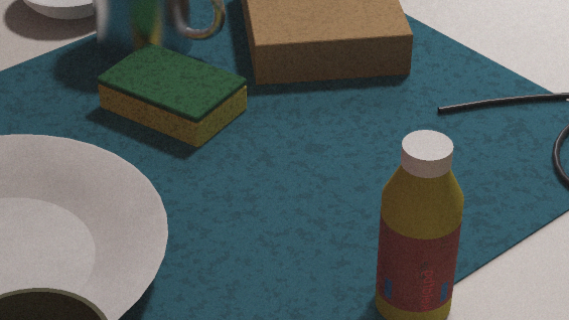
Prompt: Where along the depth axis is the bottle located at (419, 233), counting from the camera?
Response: 26.0 in

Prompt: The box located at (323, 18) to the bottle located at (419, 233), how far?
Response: 13.0 in

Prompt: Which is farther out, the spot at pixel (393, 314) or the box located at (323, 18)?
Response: the box located at (323, 18)

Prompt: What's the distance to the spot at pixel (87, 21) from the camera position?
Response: 40.2 in

